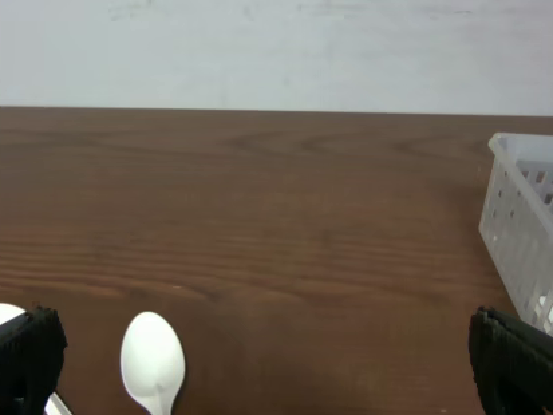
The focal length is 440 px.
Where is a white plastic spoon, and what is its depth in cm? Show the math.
Pixel: (153, 352)
Edges: (121, 364), (184, 364)
Apparent size = 184 - 121 = 63 px
Physical size ~ 3.9 cm
Distance from the camera = focal length * physical size / apparent size = 440 * 3.9 / 63 = 27.2 cm
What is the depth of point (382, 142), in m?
0.540
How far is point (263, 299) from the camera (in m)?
0.320
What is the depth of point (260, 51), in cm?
57.8
